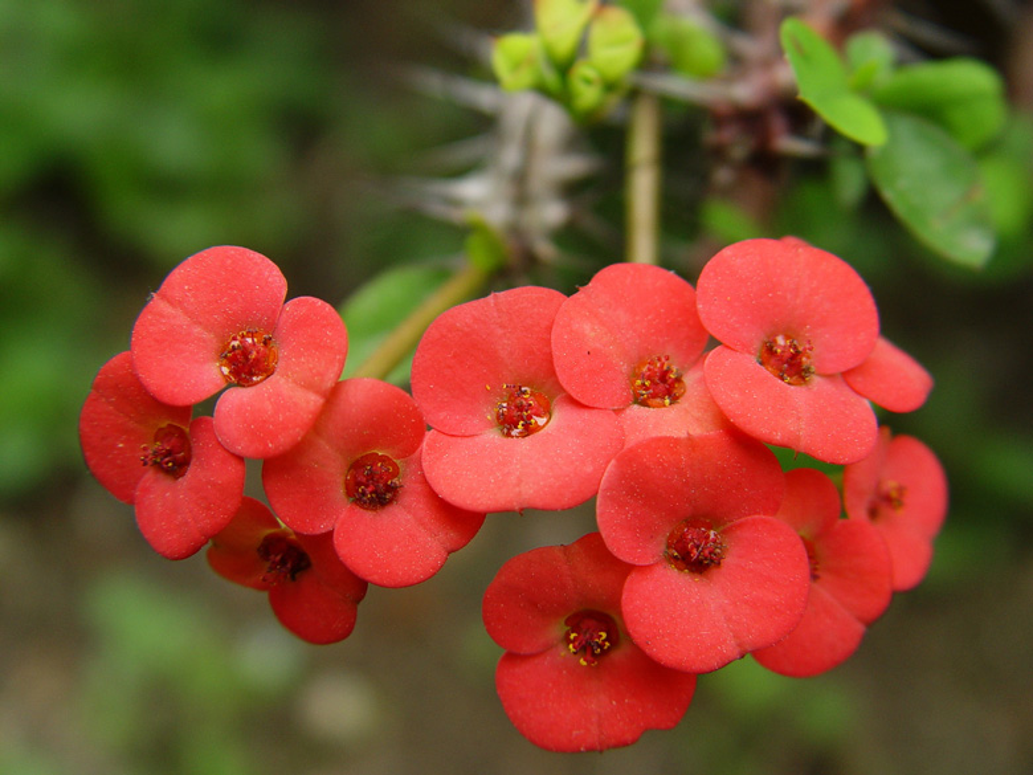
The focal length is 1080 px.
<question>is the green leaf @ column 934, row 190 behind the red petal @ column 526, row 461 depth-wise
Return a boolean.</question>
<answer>true</answer>
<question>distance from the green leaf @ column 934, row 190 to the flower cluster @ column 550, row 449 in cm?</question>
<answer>4.5 cm</answer>
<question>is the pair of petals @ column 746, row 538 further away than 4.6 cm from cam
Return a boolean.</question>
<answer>true</answer>
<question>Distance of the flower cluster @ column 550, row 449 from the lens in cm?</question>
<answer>6.4 cm</answer>
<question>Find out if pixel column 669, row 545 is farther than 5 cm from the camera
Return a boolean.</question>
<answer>true</answer>
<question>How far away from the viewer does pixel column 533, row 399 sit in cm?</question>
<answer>6.8 cm</answer>
